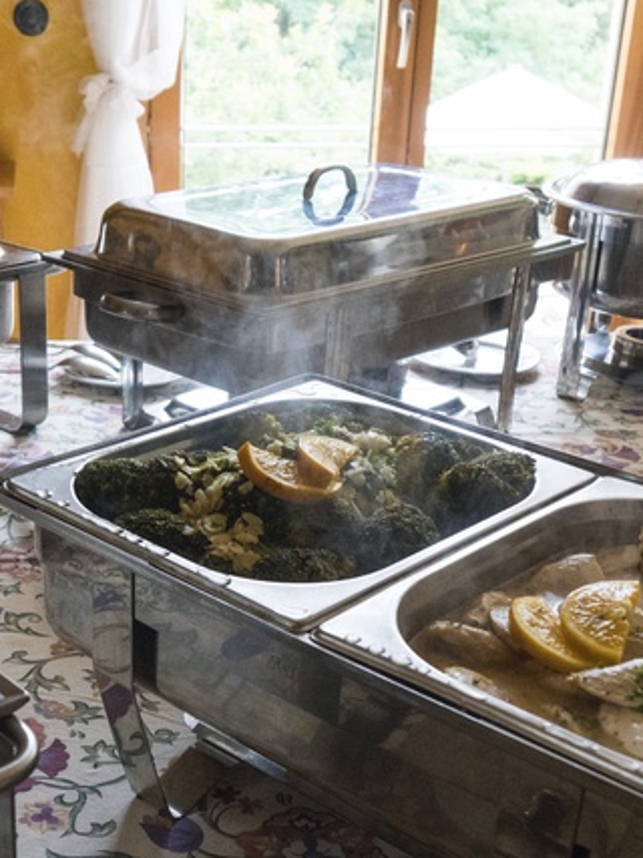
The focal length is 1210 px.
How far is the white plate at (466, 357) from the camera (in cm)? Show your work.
Endpoints: (408, 363), (541, 354)
Physical size ≈ 24.9 cm
Size in the image = √((541 - 408)² + (363 - 354)²) = 133 px
Depth = focal length · physical size / size in the image = 1210 · 24.9 / 133 = 226.5 cm
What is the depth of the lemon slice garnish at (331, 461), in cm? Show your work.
Endpoints: (296, 452), (358, 452)
Physical size ≈ 5.9 cm
Size in the image = 358 - 296 = 62 px
Depth = focal length · physical size / size in the image = 1210 · 5.9 / 62 = 115.1 cm
